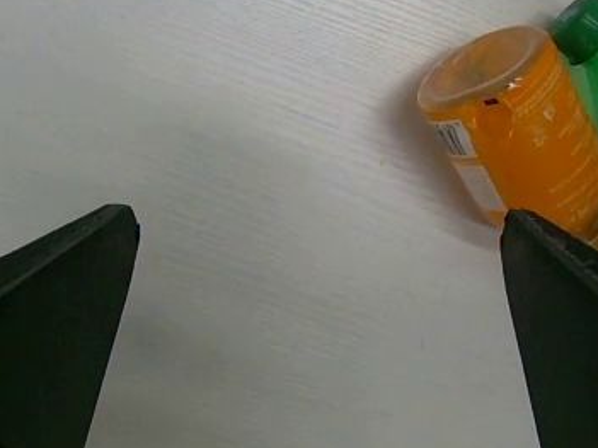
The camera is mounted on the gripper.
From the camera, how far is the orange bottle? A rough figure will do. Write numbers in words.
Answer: twenty-six centimetres
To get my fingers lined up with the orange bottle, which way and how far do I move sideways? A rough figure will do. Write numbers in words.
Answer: seven centimetres right
